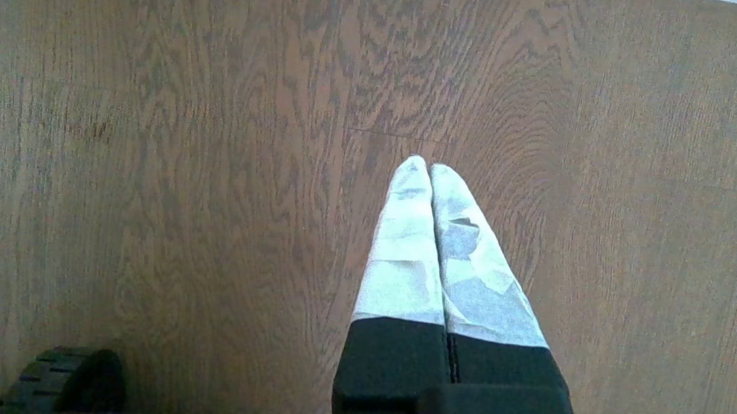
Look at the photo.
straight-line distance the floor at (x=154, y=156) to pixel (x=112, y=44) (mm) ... 136
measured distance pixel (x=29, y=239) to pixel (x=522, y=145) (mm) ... 626
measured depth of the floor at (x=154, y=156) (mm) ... 537
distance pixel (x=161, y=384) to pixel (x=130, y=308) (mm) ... 111
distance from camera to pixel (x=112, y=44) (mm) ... 514
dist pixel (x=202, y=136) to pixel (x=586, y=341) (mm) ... 574
